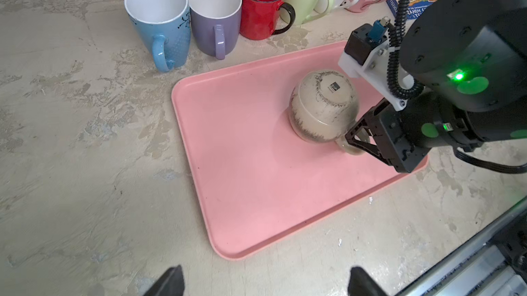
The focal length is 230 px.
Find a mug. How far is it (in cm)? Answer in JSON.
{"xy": [156, 0], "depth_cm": 34.8}
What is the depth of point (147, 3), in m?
0.34
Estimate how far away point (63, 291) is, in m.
0.26
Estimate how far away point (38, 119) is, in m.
0.33
